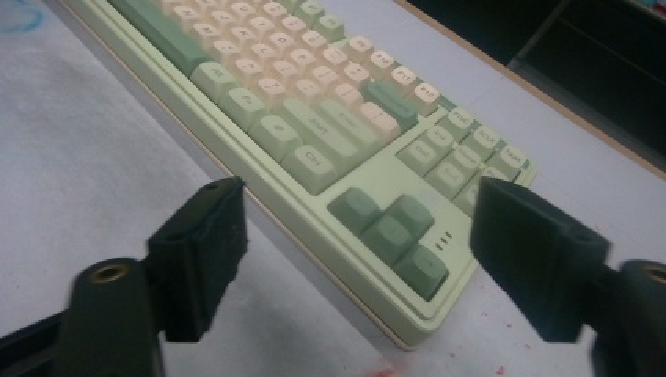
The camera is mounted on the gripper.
Q: what depth is the keyboard at (314, 118) at
A: 175 millimeters, roughly.
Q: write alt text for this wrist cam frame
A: A green and cream keyboard on a pale work surface, seen between two black gripper fingers.
Q: am i right that the spot at (233, 173) is further from camera than the spot at (548, 175)
Return a boolean.
A: False
Q: Say which is nearer to the lens: the spot at (214, 142) or the spot at (618, 178).
A: The spot at (214, 142) is closer to the camera.
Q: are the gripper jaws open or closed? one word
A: Open
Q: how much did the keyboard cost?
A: Can't tell from the photo.
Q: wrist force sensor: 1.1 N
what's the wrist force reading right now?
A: The wrist force sensor reads 1.1 N.
